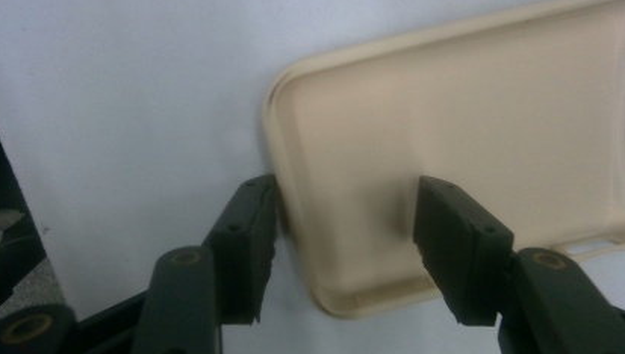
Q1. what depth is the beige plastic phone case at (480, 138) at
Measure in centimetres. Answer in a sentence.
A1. The camera is separated from the beige plastic phone case at (480, 138) by 11.4 cm.

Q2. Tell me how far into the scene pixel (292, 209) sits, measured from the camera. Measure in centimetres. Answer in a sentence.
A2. Along the camera's viewing axis, pixel (292, 209) is 11.2 cm out.

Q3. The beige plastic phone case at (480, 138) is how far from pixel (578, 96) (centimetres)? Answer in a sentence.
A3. The 3D distance between pixel (578, 96) and the beige plastic phone case at (480, 138) comes to 3.6 cm.

